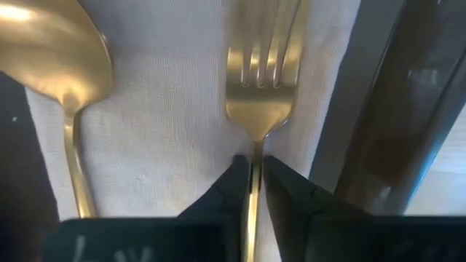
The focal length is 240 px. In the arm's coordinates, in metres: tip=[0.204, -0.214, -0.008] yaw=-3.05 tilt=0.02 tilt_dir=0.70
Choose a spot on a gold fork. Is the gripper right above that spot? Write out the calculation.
Gold fork: pixel (262, 81)
Where the gripper would land: (255, 170)
Gap right in the picture ≈ 0.000 m
Gap up in the picture ≈ 0.042 m
Picture right, in the arm's axes = (cos(yaw), sin(yaw)) = (cos(-3.05), sin(-3.05)) = (-0.996, -0.091)
Picture up, in the arm's axes = (-sin(yaw), cos(yaw)) = (0.091, -0.996)
Move = gap right × picture right + gap up × picture up = 0.000 × (-0.996, -0.091) + 0.042 × (0.091, -0.996) = (0.004, -0.042) m
Goal = tip + move = (0.204, -0.214) + (0.004, -0.042) = (0.208, -0.256) m
Length of the move = √(0.004² + (-0.042)²) = 0.042 m
Lined up (within 0.02 m)? 0.042 ≥ 0.02, so no
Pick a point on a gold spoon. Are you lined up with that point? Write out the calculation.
Gold spoon: pixel (51, 51)
Where the gripper would land: (255, 170)
Gap right in the picture ≈ -0.072 m
Gap up in the picture ≈ 0.053 m
Picture right, in the arm's axes = (cos(yaw), sin(yaw)) = (cos(-3.05), sin(-3.05)) = (-0.996, -0.091)
Picture up, in the arm's axes = (-sin(yaw), cos(yaw)) = (0.091, -0.996)
Move = gap right × picture right + gap up × picture up = -0.072 × (-0.996, -0.091) + 0.053 × (0.091, -0.996) = (0.077, -0.046) m
Goal = tip + move = (0.204, -0.214) + (0.077, -0.046) = (0.281, -0.260) m
Length of the move = √(0.077² + (-0.046)²) = 0.090 m
Lined up (within 0.02 m)? 0.090 ≥ 0.02, so no
